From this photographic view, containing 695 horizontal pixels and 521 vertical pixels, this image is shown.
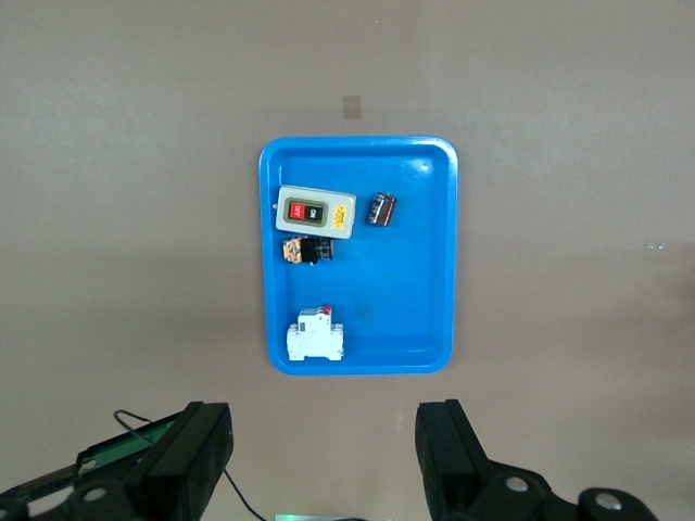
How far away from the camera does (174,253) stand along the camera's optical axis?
607mm

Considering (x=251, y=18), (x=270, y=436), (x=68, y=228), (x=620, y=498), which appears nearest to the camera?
(x=620, y=498)

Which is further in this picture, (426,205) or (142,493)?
(426,205)

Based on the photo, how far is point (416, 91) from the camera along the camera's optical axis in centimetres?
56.4

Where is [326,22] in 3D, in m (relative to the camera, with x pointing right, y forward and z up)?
(-0.032, 0.549, 0.319)

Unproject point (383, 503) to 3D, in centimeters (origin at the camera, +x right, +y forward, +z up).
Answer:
(5.4, 68.4, -39.0)

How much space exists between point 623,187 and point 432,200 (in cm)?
27.0

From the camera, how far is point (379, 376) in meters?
0.642

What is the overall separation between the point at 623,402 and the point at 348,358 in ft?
1.435

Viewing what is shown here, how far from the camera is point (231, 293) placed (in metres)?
0.618

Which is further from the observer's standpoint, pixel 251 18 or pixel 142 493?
pixel 251 18

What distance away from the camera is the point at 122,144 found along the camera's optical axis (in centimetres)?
57.8

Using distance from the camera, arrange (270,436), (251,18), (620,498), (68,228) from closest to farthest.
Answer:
(620,498)
(251,18)
(68,228)
(270,436)

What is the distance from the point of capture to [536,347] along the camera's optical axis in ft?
2.075

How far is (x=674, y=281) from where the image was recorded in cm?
61.2

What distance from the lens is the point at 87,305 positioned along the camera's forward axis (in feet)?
2.039

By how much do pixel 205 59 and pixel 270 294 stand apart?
12.91 inches

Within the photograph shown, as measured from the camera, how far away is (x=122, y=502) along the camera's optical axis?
11.4 cm

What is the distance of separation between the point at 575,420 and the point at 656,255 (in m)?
0.278

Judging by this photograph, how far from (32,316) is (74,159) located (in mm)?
246

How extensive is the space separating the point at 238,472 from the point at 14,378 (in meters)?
0.374

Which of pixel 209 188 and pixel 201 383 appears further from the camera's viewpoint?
pixel 201 383

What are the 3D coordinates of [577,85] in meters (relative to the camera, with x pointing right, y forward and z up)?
(0.305, 0.562, 0.243)
